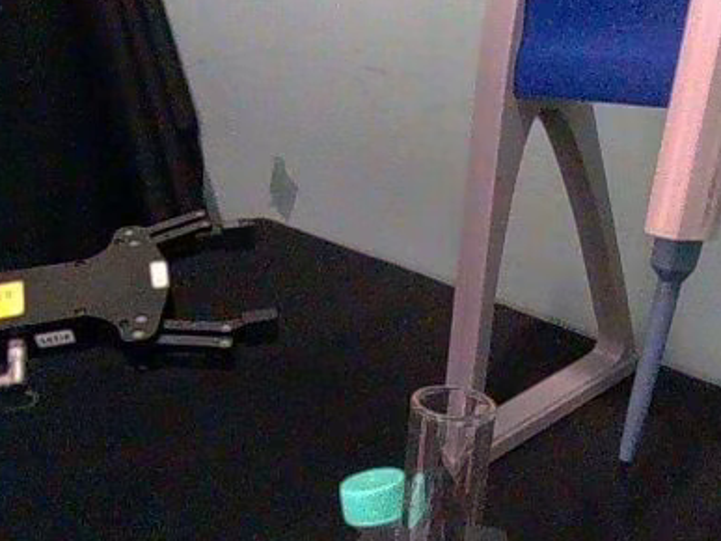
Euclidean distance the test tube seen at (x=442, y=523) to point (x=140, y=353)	26.4 centimeters
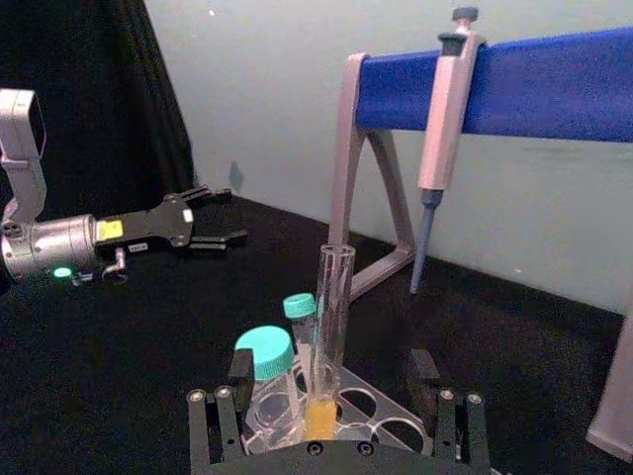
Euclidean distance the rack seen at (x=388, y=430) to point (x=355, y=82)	32.1 centimeters
